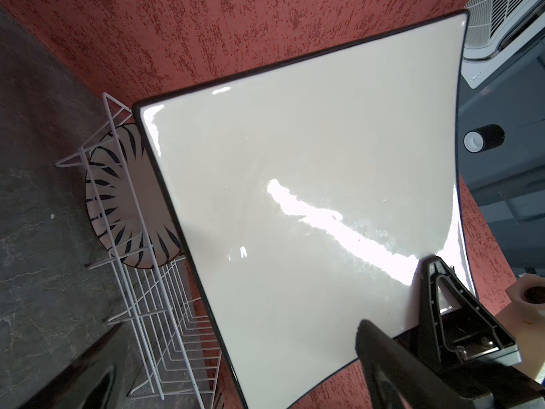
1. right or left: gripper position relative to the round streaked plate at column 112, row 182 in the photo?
Right.
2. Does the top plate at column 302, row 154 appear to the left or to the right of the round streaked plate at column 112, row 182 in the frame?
Right.
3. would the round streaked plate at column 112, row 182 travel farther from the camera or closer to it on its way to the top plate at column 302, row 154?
Closer.
